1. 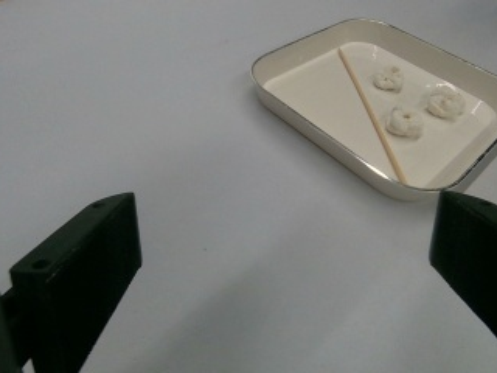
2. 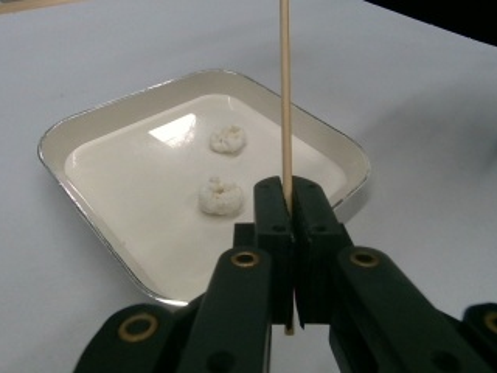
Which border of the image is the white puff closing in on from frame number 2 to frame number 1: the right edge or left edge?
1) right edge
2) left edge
1
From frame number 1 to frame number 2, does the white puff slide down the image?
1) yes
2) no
1
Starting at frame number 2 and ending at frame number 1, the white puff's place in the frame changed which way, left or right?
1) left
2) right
2
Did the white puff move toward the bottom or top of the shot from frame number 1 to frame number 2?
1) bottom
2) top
1
